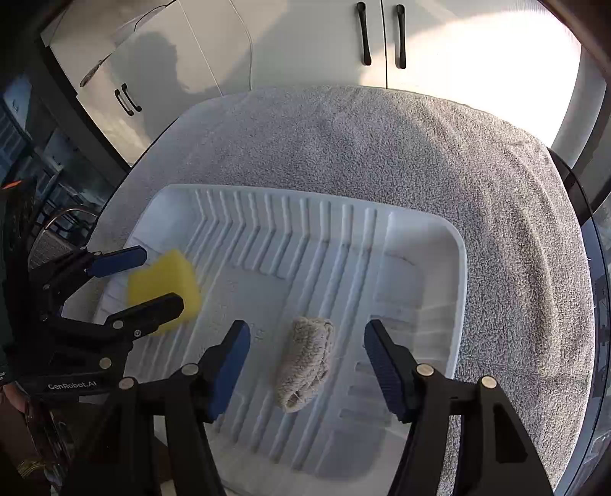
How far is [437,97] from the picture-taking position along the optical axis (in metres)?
0.30

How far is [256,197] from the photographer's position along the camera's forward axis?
168mm

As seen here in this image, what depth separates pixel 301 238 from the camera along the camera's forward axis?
17.6 cm

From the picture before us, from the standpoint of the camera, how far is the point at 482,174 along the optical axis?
172mm

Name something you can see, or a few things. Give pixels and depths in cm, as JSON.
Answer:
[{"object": "grey terry towel", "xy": [420, 152], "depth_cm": 19.7}]

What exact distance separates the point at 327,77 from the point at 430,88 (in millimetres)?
198

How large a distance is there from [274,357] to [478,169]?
25.1 centimetres

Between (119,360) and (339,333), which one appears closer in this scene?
(119,360)

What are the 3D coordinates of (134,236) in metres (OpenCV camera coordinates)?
(-0.166, -0.028, 0.182)

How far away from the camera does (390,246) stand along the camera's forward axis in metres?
0.15

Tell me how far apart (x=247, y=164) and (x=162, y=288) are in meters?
0.16

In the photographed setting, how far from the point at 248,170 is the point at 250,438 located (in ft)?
0.79

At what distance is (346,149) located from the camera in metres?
0.21

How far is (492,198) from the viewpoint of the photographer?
0.525ft

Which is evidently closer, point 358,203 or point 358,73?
point 358,203

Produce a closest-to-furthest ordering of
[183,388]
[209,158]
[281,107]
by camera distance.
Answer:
[183,388] < [209,158] < [281,107]

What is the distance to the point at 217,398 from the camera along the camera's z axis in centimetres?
6.6

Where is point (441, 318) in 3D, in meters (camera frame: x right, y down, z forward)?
(0.076, 0.030, 0.114)
